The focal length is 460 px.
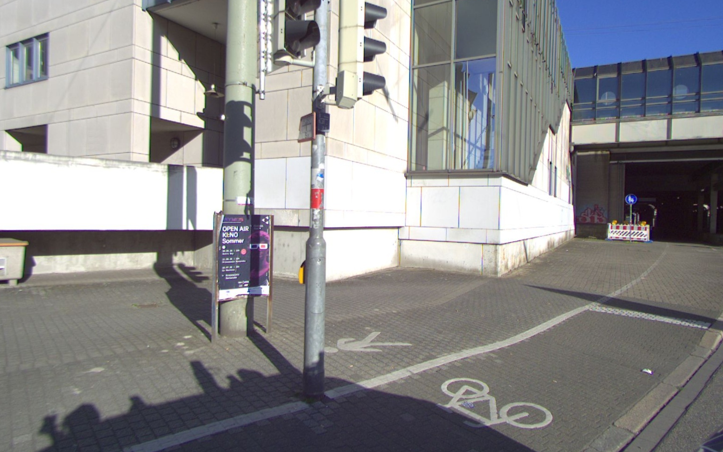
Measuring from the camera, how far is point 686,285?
1076cm

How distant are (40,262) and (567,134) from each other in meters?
24.2

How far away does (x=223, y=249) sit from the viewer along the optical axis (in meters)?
4.66

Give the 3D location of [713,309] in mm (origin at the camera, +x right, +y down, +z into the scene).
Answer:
(5934, 1354, 8119)

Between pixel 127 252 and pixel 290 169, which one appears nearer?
pixel 290 169

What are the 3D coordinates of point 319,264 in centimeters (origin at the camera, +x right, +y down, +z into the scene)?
(-80, 72, 888)

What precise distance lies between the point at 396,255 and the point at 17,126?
1232 cm

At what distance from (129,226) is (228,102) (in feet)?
15.1

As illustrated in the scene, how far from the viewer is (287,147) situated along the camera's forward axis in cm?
902

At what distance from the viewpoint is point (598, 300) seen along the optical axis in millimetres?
8310

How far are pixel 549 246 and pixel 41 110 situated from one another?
18.5 meters

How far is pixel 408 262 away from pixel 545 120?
8.88 meters

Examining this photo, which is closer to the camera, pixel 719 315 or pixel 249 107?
pixel 249 107

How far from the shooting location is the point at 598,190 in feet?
111

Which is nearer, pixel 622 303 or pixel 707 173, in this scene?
pixel 622 303

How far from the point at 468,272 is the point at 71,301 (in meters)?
7.97

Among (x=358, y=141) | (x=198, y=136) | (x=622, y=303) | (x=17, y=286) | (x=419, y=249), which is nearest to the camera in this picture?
(x=17, y=286)

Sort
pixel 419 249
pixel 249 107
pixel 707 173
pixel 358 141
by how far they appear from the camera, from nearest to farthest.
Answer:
pixel 249 107
pixel 358 141
pixel 419 249
pixel 707 173

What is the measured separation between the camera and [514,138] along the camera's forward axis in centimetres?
1172

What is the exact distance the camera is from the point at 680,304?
8.34 metres

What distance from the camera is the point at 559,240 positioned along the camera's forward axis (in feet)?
76.2

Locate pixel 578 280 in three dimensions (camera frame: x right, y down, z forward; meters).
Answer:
(4.81, 1.16, 10.57)

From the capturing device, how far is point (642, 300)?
851cm
